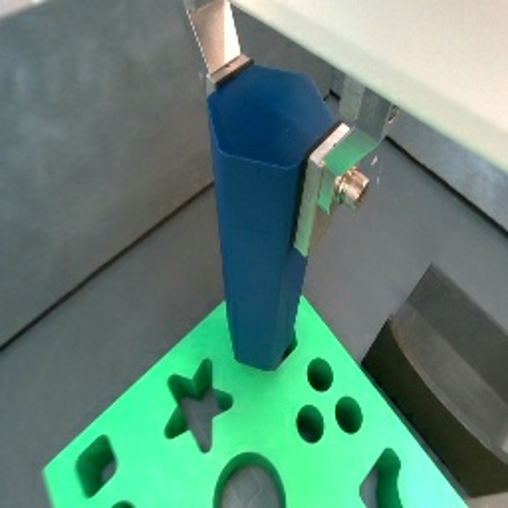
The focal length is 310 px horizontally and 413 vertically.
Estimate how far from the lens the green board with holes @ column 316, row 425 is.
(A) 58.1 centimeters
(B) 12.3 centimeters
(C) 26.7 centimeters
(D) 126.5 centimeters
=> C
